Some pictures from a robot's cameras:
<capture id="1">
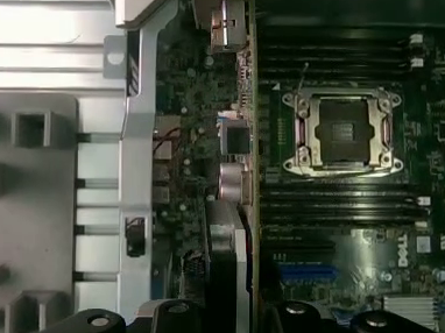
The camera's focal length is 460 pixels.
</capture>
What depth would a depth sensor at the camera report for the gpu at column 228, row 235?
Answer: Approximately 13.7 cm
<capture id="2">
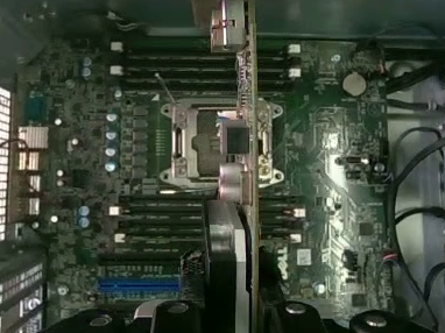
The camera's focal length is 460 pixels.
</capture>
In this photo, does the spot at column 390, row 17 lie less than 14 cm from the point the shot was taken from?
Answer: Nope
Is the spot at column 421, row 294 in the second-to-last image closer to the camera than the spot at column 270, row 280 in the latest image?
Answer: Nope
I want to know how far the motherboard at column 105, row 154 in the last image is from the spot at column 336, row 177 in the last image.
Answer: Approximately 19.5 cm
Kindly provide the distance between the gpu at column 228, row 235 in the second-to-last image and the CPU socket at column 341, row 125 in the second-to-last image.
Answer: Approximately 27.6 cm
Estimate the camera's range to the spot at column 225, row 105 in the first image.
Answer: Approximately 38.5 cm
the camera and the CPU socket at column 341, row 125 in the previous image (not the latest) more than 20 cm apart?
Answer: Yep
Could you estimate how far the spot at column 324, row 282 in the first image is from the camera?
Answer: Approximately 38.9 cm
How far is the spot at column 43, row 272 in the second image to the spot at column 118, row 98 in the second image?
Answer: Approximately 15.3 cm
